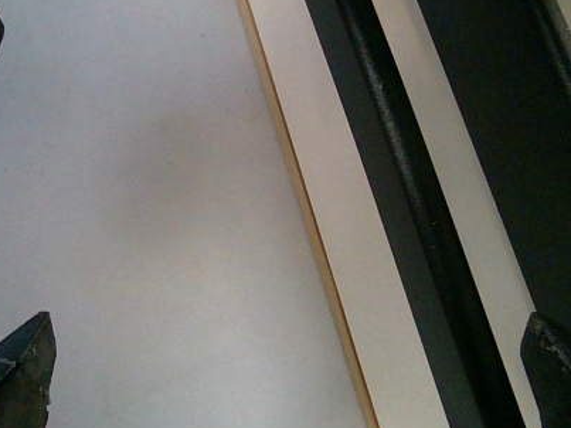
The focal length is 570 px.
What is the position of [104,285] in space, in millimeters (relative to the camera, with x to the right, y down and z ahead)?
(-78, 31, 236)

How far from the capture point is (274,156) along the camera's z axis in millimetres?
267

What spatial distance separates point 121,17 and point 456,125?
0.184 m

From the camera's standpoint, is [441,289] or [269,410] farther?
[269,410]

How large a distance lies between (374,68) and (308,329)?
174mm

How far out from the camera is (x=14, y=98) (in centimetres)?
24.3

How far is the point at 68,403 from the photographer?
0.223 meters

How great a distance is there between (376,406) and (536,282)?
5.54 inches

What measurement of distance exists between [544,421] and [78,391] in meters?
0.184

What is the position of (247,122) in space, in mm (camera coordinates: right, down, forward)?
(-19, -44, 268)

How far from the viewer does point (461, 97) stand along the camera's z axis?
11.7 centimetres

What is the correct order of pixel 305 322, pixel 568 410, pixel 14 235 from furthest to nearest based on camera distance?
pixel 305 322
pixel 14 235
pixel 568 410

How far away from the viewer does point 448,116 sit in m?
0.146

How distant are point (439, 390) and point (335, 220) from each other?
0.133 metres

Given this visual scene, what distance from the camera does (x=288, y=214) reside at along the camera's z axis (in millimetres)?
263

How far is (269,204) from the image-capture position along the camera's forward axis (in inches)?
10.30

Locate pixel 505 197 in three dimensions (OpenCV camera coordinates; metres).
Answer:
(0.042, -0.003, 0.113)

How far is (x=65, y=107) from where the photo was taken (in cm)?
24.8

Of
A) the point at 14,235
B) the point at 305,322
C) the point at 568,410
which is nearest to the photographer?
the point at 568,410

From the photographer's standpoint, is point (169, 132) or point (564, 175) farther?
point (169, 132)

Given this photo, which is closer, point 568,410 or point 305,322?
point 568,410

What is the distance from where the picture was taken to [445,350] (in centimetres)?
9.5

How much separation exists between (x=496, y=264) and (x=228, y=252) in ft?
0.444
